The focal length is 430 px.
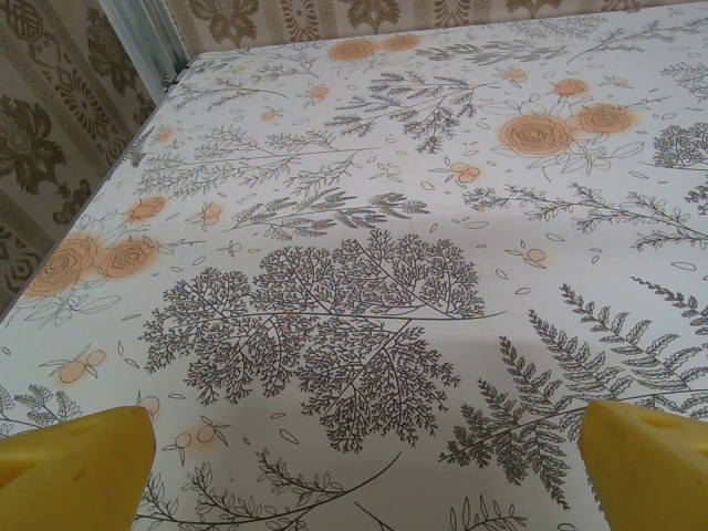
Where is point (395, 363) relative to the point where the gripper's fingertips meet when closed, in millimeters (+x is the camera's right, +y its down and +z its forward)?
(13, 4, 78)

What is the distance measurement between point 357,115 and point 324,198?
8.2 cm

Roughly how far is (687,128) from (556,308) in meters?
0.146

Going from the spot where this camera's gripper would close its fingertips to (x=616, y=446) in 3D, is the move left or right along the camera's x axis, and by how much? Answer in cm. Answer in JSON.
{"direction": "right", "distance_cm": 4.8}

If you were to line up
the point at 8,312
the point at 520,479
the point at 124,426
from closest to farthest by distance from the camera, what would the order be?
the point at 124,426 < the point at 520,479 < the point at 8,312

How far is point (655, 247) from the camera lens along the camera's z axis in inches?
7.39

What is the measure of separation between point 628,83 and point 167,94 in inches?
13.44

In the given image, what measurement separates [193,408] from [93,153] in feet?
0.981

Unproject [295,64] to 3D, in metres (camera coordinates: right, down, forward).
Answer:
(-0.051, -0.166, 0.353)

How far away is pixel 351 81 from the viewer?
12.66 inches

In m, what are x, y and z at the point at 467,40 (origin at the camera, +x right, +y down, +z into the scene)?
(0.086, -0.177, 0.336)

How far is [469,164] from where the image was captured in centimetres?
24.2

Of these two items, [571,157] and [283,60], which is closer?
[571,157]

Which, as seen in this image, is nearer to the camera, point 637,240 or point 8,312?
point 637,240

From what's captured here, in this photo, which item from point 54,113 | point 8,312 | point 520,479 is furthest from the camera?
point 54,113

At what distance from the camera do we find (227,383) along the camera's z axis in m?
0.177

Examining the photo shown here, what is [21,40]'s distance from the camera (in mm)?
309

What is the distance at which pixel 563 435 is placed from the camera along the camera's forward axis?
14.6 centimetres

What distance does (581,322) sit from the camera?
17.1 cm

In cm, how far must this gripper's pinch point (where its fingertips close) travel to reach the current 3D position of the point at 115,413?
5.1

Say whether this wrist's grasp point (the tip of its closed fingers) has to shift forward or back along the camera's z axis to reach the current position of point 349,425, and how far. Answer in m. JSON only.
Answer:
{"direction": "forward", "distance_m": 0.065}

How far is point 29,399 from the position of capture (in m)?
0.187

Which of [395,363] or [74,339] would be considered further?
[74,339]

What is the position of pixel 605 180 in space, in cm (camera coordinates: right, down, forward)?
(12.6, -4.3, 21.8)

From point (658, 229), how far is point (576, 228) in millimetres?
35

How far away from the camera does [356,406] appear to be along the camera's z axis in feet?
0.535

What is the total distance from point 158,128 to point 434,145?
8.17 inches
